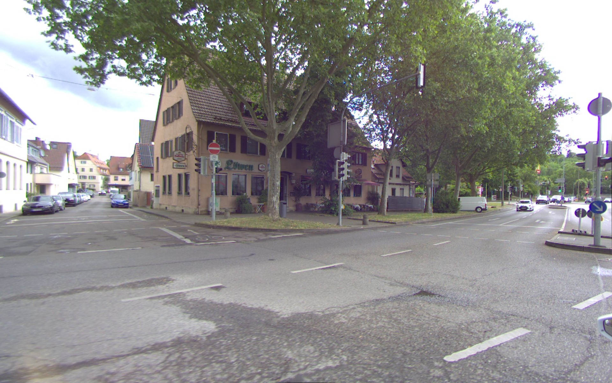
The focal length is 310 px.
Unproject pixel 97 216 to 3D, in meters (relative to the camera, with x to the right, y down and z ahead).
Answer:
(-12.70, 1.30, 18.90)

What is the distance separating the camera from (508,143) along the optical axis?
1072 inches

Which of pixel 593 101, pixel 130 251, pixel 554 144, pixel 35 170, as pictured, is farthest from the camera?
pixel 35 170

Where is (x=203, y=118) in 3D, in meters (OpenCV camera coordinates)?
(-7.46, -5.12, 22.28)

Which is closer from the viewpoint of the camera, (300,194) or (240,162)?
(240,162)

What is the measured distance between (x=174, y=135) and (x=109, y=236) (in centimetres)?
1656

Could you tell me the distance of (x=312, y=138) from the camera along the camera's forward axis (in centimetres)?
2339

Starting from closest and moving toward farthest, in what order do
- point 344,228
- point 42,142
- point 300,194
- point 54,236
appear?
point 54,236, point 344,228, point 300,194, point 42,142

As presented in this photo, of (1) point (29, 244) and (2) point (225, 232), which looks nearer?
(1) point (29, 244)

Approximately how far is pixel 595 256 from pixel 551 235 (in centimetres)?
435

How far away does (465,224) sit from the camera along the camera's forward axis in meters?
17.5

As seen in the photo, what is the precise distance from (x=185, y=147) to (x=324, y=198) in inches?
453

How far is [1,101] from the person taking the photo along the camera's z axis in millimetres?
23855

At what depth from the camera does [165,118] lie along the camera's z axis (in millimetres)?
27559

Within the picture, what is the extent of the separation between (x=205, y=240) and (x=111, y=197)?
99.2 ft

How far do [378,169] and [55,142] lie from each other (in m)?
58.1

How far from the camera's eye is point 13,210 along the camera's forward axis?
2336 cm

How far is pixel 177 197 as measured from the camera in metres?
25.4

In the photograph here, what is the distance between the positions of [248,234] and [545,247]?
9856 millimetres

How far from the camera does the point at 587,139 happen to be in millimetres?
10439

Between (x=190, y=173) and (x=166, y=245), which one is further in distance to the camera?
(x=190, y=173)

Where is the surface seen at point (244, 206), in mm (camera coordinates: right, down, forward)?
(-4717, 919, 23382)

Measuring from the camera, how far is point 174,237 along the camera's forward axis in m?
10.9
